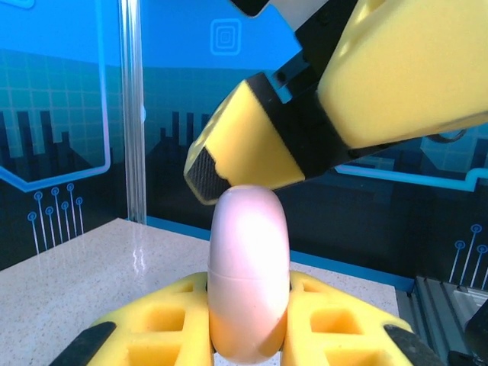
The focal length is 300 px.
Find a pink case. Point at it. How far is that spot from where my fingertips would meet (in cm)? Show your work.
Where the fingertips would meet: at (247, 291), depth: about 9.3 cm
Pink case: at (248, 260), depth: about 6.6 cm
Forward = object depth - fingertip depth = 6.6 - 9.3 = -2.7 cm
Right of the fingertips: about 0.0 cm
Down from the fingertips: about -1.7 cm
Distance = sqrt(forward^2 + right^2 + down^2) = sqrt((-2.7)^2 + 0.0^2 + (-1.7)^2) = 3.2 cm
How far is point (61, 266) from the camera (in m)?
0.585
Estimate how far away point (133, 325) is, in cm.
6.8
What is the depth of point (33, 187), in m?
0.596
